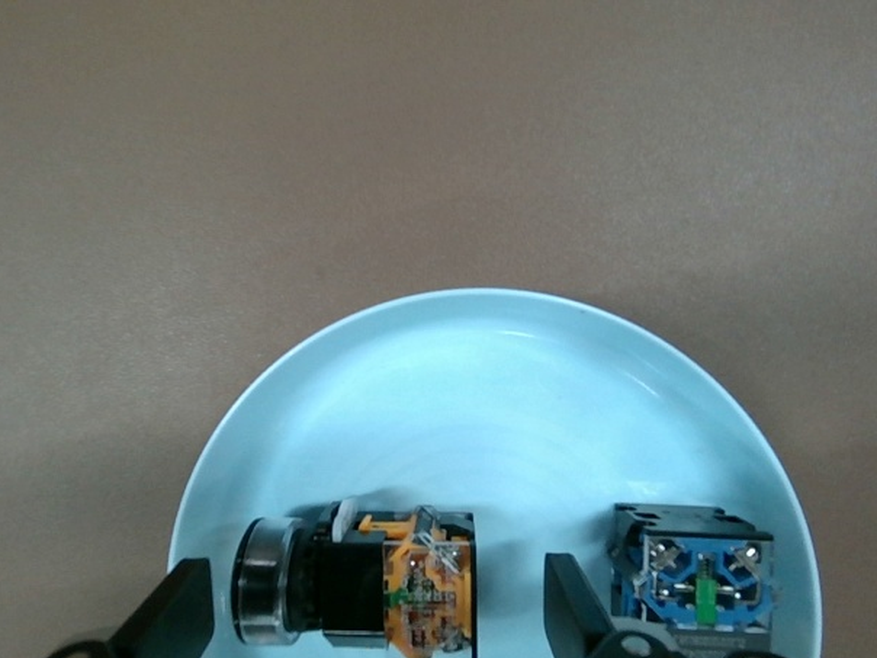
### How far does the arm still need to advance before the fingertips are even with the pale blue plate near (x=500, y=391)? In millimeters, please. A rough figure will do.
Approx. 12 mm.

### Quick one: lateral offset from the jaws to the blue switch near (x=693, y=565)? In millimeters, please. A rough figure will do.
Estimate: 82 mm right.

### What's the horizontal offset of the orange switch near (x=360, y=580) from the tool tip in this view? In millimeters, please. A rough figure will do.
About 5 mm left.

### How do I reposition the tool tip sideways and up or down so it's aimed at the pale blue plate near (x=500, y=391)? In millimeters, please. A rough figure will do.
Correction is 36 mm right and 50 mm up.

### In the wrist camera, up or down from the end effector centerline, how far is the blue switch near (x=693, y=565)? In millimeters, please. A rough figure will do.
10 mm up in the wrist view.

